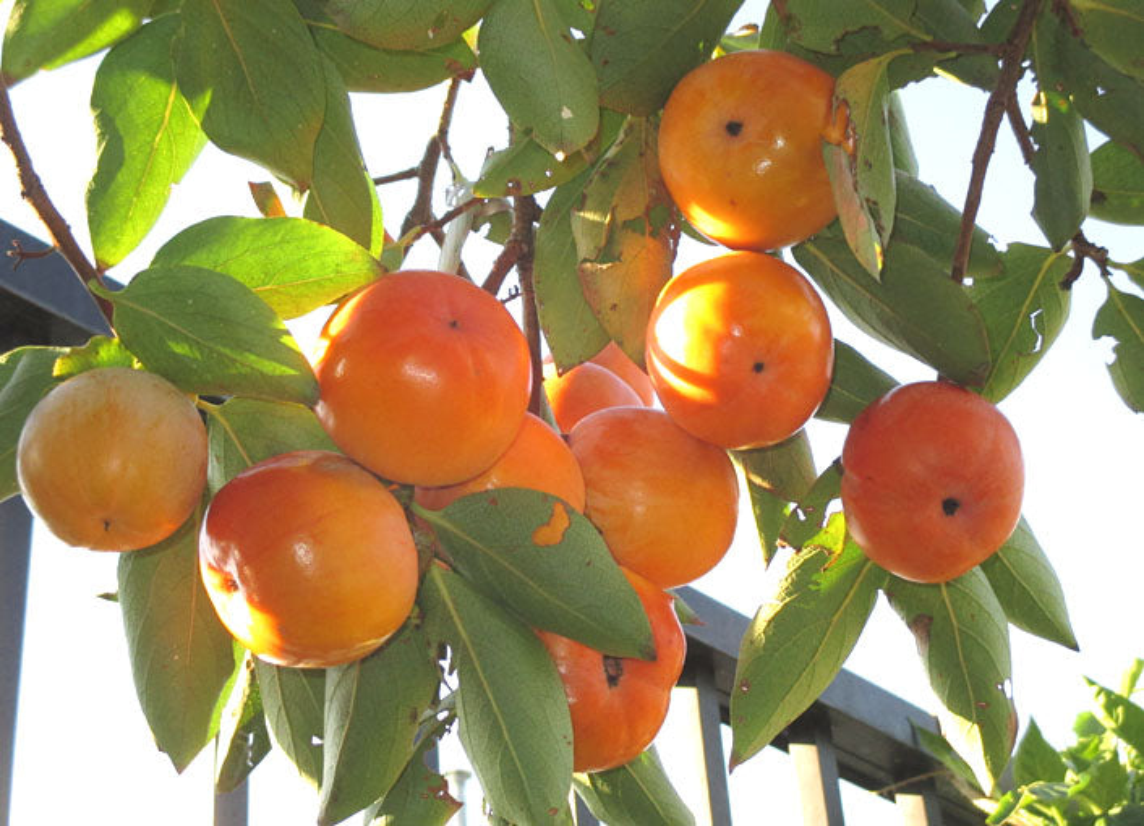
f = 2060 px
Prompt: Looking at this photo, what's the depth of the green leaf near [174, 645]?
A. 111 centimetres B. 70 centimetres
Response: B. 70 centimetres

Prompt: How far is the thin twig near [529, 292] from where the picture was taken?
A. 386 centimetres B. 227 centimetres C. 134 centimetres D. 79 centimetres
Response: D. 79 centimetres

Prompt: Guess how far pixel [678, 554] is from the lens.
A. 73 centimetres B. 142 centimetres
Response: A. 73 centimetres

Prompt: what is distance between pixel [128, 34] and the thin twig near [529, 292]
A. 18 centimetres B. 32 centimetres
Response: A. 18 centimetres

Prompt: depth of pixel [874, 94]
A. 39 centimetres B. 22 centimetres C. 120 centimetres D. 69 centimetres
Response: D. 69 centimetres

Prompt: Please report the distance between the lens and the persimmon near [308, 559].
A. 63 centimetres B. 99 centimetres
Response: A. 63 centimetres

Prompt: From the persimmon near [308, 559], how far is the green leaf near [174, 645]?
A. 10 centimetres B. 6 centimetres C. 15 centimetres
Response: A. 10 centimetres

